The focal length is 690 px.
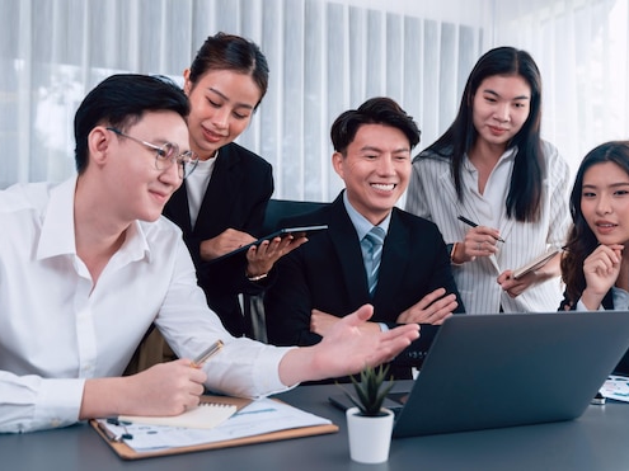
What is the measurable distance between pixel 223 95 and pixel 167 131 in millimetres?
632

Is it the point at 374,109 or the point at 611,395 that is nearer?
the point at 611,395

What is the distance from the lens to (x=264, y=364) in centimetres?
129

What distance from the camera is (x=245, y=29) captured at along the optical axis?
3.71 m

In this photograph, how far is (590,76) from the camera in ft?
12.0

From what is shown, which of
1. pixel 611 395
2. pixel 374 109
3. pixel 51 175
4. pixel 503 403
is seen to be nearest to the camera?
pixel 503 403

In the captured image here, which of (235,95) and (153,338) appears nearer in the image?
(153,338)

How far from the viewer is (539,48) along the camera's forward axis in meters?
4.02

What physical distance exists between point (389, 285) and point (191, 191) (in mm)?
668

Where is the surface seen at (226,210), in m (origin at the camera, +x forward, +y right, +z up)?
(2.09, -0.26, 0.08)

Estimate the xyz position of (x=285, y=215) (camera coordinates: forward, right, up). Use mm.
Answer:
(2221, -93, 65)

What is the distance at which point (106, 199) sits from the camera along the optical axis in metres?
1.38

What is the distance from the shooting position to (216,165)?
6.94ft

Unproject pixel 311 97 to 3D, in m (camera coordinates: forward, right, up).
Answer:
(3.86, -0.01, 0.77)

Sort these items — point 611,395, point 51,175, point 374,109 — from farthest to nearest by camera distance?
point 51,175, point 374,109, point 611,395

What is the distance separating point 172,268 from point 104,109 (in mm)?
365

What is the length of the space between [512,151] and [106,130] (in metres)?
1.43

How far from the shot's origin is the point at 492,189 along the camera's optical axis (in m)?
2.33

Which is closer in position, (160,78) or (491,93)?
(160,78)

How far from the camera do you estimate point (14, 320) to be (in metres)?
1.32

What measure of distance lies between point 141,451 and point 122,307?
566 millimetres

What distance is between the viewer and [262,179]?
85.5 inches

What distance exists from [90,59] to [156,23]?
0.37m
